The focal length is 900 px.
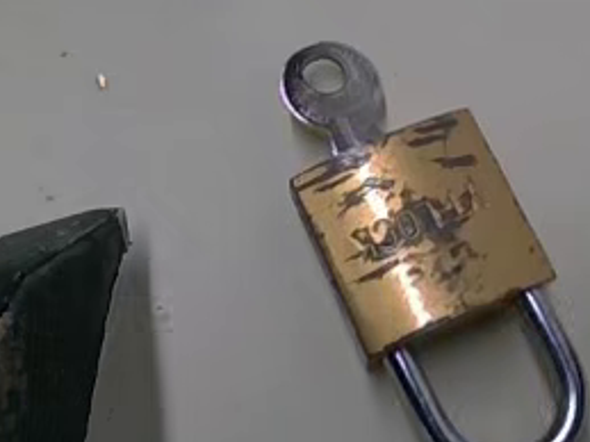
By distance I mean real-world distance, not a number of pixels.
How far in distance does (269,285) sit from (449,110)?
32 millimetres

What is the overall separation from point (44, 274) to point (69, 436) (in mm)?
16

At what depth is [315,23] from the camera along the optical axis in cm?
12.0

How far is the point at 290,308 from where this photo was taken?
0.347 ft

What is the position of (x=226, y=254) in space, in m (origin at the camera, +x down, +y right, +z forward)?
(0.004, -0.008, 0.109)

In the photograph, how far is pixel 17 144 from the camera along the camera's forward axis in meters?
0.12

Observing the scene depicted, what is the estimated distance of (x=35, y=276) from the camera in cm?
7.9

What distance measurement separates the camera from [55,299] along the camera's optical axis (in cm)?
8.3

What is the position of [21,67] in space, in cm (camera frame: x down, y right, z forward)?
(-2.1, -3.6, 12.1)

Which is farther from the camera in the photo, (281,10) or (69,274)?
(281,10)

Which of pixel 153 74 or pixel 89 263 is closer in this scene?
pixel 89 263

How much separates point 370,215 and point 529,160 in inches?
0.95

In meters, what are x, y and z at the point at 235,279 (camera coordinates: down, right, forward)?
(0.007, -0.007, 0.108)

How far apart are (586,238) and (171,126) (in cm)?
5.3

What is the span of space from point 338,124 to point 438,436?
3.8cm

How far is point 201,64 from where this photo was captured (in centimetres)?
11.9

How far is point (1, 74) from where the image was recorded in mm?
121

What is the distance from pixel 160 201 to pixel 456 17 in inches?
1.82

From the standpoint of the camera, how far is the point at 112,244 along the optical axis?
0.09 m

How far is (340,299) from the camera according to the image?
10.5 centimetres
